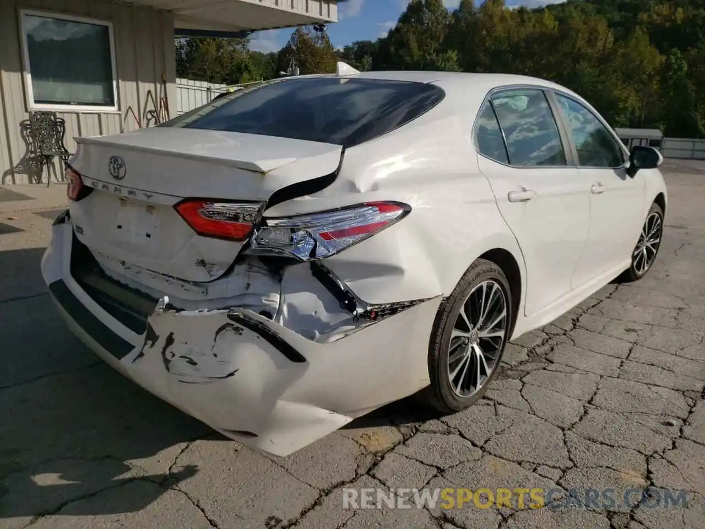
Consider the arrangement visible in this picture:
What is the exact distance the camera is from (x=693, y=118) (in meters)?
27.0

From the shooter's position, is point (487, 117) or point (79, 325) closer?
point (79, 325)

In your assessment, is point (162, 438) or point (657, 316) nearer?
point (162, 438)

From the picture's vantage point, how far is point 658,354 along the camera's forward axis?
3.70 m

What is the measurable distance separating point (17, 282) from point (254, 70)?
24624mm

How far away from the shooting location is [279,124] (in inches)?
109

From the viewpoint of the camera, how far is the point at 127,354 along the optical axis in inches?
86.4

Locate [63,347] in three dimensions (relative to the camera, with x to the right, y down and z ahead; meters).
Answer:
(-1.68, 0.48, 3.38)

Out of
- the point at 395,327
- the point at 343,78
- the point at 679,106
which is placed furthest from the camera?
the point at 679,106

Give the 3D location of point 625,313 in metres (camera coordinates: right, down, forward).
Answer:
(2.08, 0.38, 4.43)

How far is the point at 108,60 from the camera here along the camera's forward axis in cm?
902

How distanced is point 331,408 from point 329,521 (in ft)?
1.36

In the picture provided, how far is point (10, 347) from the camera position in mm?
3352

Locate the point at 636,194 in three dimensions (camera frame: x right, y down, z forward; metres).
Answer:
(2.18, -0.53, 4.45)

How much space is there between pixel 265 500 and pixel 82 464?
787mm

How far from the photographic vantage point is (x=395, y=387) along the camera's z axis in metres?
2.35

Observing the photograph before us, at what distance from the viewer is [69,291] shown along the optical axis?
260 centimetres

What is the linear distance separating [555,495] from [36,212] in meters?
6.57

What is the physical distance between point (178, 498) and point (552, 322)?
2.94 meters

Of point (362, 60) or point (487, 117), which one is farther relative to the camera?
point (362, 60)

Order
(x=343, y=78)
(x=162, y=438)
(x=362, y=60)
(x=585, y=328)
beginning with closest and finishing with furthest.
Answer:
(x=162, y=438) → (x=343, y=78) → (x=585, y=328) → (x=362, y=60)

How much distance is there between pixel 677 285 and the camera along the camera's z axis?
5.24 metres

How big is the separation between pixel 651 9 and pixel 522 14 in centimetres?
971
